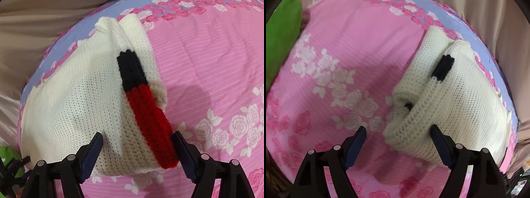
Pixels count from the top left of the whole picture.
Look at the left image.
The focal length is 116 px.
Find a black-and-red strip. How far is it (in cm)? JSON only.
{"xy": [146, 110], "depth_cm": 11.0}
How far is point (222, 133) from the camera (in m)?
0.097
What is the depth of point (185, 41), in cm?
14.0
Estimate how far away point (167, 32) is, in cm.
15.5
